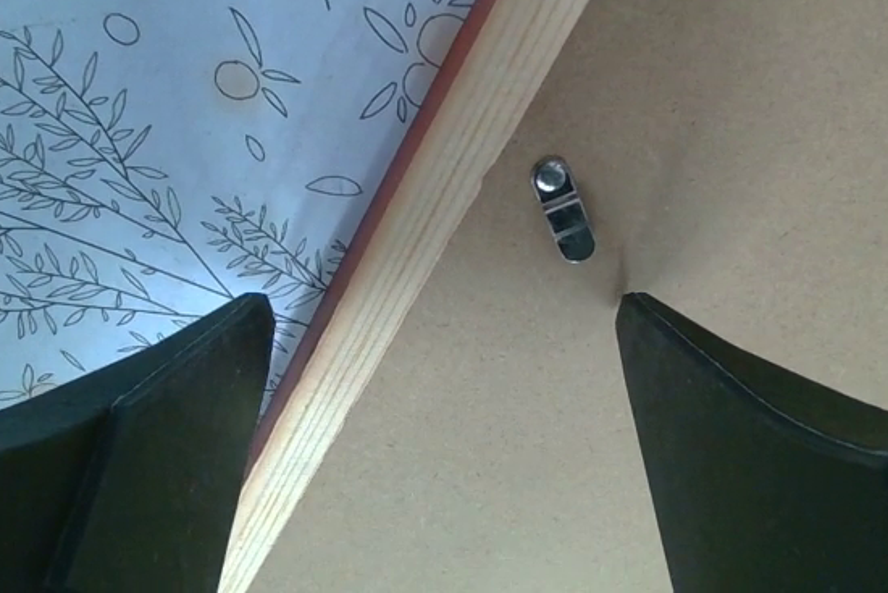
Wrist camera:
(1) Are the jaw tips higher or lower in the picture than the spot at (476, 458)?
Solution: higher
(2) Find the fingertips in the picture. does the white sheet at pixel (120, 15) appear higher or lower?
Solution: higher
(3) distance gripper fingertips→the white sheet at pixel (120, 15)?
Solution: 0.085 m
